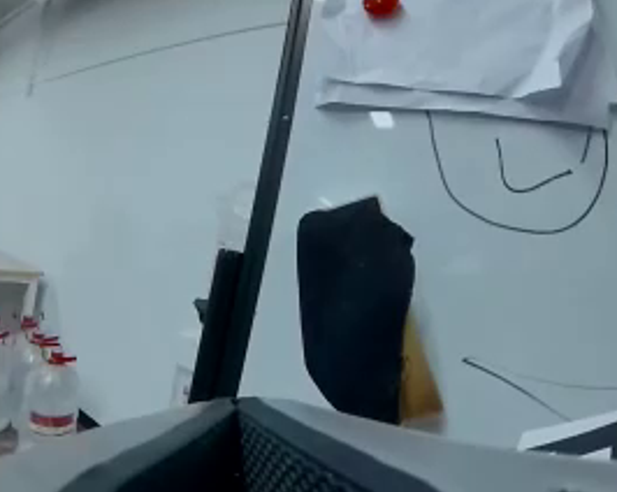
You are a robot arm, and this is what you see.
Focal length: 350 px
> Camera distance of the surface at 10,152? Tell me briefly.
Maybe 6.7ft.
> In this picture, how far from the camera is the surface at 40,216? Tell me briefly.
About 5.9ft from the camera.
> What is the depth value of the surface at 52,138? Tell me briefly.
Maybe 6.1ft.
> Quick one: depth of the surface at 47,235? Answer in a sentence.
The depth is 5.7ft.
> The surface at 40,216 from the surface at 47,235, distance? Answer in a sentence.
My estimate is 0.6ft.
